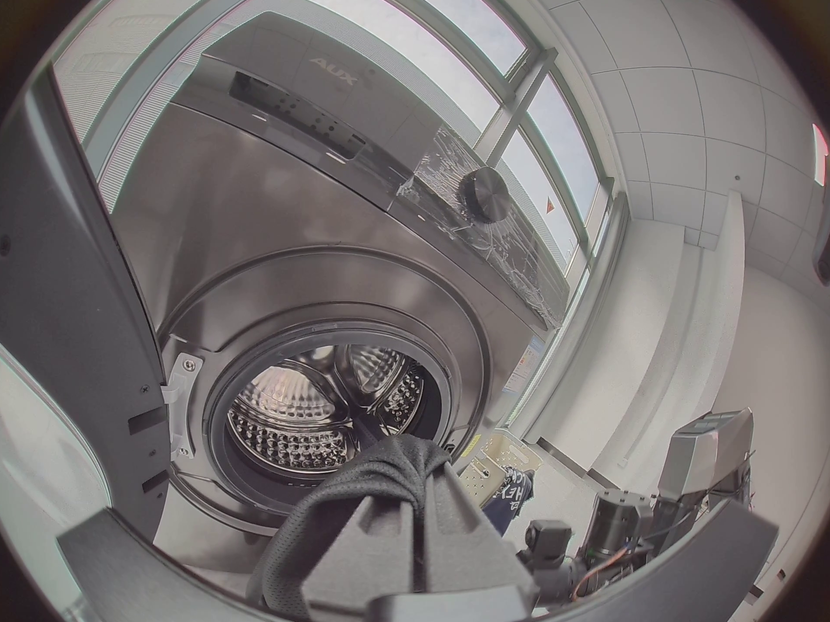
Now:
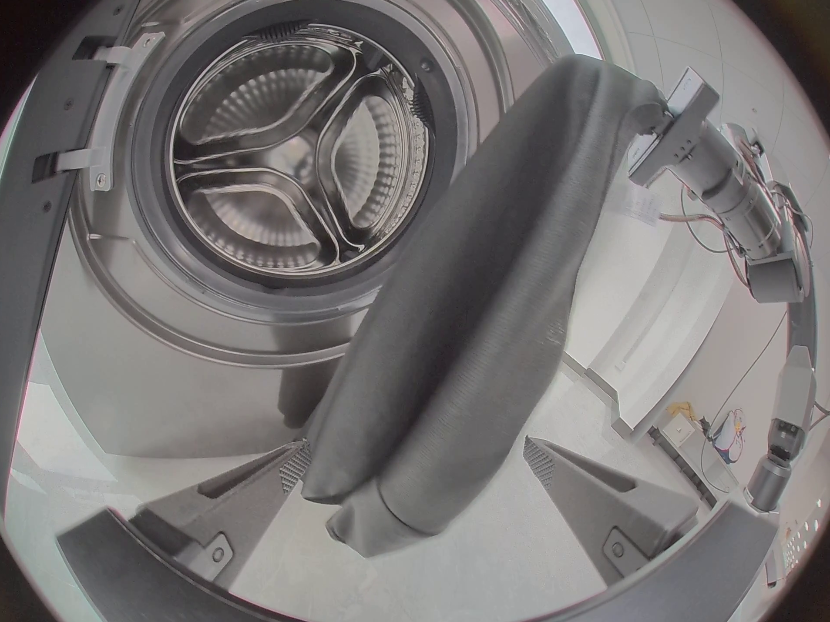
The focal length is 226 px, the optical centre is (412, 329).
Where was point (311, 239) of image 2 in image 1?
[328, 405]
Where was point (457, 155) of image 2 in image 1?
[441, 420]
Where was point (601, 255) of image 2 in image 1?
[597, 359]
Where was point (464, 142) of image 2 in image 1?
[446, 411]
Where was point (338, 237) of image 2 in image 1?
[350, 403]
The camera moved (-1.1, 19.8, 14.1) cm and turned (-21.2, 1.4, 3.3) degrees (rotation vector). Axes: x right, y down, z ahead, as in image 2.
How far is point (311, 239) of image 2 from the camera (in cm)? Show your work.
Same point in image 1: (328, 405)
Lens distortion: too large to triangulate
Depth: about 45.1 cm
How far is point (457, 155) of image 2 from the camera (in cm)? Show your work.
Same point in image 1: (441, 420)
Lens distortion: too large to triangulate
Depth: about 20.7 cm
